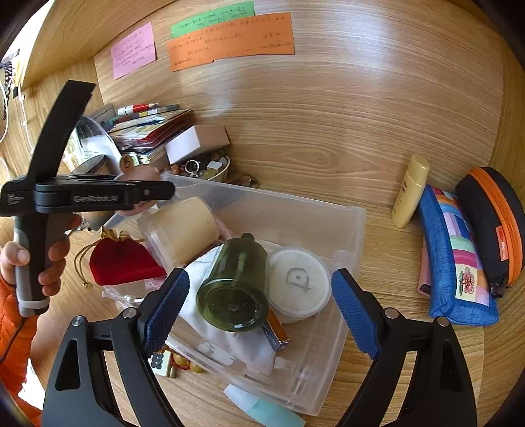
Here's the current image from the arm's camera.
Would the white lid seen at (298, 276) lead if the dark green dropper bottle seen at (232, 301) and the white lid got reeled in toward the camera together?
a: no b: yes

a

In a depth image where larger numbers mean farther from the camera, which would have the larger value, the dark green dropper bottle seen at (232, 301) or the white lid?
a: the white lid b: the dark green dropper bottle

a

